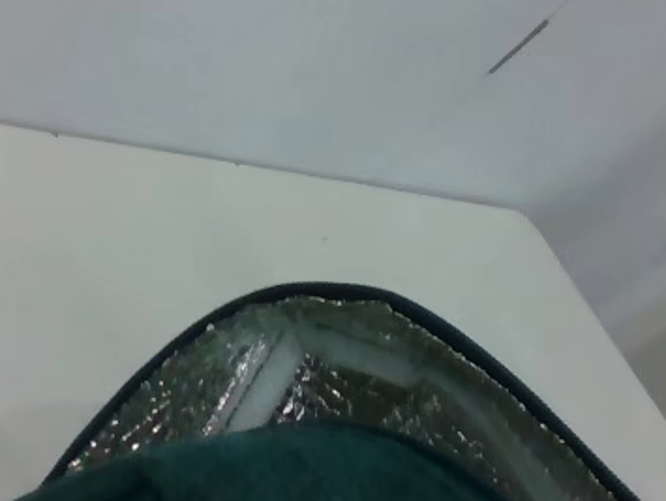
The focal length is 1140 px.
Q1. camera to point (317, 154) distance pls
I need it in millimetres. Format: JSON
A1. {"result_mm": 670}

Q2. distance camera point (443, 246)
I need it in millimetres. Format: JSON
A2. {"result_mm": 770}

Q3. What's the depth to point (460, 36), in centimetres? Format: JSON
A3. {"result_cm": 63.5}

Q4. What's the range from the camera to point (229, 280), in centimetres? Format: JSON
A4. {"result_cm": 55.6}

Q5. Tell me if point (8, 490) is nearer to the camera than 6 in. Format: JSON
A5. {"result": false}

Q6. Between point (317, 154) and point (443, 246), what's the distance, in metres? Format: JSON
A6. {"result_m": 0.141}

